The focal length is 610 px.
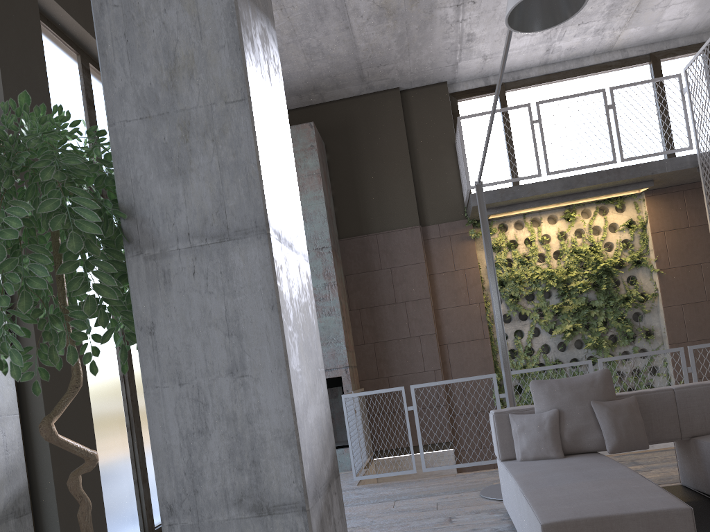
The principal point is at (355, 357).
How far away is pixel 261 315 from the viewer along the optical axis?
1.59 meters

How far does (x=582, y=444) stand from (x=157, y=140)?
3435 millimetres

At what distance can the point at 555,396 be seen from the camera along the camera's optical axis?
4.16m

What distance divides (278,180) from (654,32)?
8432mm

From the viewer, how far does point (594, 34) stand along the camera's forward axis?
7885 millimetres

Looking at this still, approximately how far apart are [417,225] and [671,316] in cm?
361

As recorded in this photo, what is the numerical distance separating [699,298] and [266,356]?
809 centimetres

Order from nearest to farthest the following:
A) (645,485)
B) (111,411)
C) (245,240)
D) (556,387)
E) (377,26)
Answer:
(245,240) → (645,485) → (556,387) → (111,411) → (377,26)

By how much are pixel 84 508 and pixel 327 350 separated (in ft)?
19.5

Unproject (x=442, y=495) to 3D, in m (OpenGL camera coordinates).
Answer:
(0.79, -1.26, -5.55)

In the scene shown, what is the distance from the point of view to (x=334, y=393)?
7943 millimetres

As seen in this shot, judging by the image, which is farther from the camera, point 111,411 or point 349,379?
point 349,379

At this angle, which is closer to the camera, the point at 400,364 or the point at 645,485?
the point at 645,485

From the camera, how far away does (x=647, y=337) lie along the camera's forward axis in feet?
27.7

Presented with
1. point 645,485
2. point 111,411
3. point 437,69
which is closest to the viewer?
point 645,485

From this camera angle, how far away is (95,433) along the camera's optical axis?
14.9ft

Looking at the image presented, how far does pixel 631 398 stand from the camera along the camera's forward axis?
4124mm

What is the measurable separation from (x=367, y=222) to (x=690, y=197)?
4.31 metres

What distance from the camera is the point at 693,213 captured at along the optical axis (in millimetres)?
8069

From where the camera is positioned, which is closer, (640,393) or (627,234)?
(640,393)

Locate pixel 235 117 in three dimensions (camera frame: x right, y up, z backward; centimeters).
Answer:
(-32, 63, -160)

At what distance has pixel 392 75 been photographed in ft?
26.9

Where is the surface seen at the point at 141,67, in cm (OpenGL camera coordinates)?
(-58, 78, -164)
